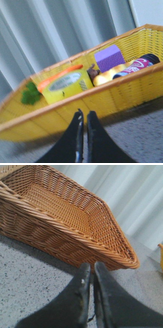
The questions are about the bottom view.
| left/right shift for the brown wicker basket at (58,211) | Left 70 mm. |
